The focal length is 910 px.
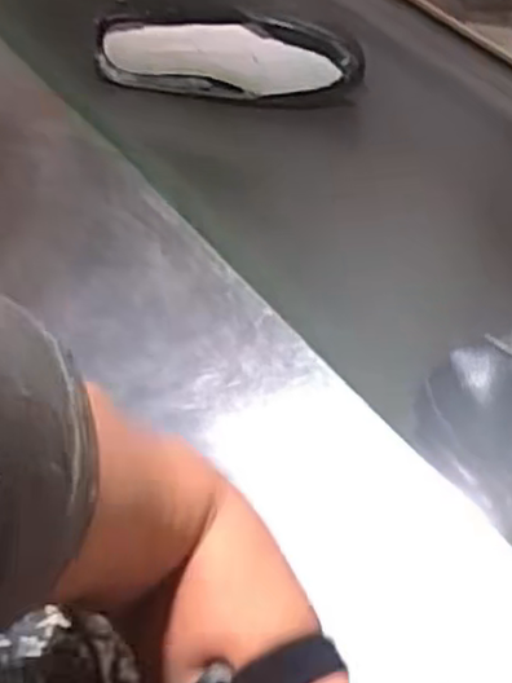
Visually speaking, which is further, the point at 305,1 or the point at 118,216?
the point at 305,1

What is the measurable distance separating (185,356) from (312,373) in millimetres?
102

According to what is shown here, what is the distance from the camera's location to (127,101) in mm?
1043

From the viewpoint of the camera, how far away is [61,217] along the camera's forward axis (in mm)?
826

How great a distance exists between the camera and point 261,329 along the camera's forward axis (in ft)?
2.39

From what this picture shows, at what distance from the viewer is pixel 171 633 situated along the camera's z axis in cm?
39.4

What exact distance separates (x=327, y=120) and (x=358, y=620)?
61.0 centimetres

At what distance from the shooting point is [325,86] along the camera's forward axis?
0.99 metres

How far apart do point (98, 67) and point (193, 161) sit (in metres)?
0.14

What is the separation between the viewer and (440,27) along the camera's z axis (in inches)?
43.48

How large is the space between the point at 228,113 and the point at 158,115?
80mm

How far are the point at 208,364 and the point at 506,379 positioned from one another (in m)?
0.23

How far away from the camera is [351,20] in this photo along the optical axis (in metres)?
1.14

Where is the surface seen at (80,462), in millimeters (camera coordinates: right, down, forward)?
(-55, 38, 304)

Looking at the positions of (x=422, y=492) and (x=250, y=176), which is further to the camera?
(x=250, y=176)

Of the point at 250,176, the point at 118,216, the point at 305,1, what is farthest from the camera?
the point at 305,1

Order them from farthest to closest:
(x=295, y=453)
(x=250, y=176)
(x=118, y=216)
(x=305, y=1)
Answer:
(x=305, y=1), (x=250, y=176), (x=118, y=216), (x=295, y=453)

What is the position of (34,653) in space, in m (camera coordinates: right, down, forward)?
(-0.113, 0.161, 0.503)

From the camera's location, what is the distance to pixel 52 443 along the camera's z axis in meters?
0.28

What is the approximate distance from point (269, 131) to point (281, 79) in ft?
0.22

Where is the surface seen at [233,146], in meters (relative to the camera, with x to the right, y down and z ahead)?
(-0.025, -0.224, 1.041)

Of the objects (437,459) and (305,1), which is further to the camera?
(305,1)

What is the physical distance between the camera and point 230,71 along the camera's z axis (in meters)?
0.99
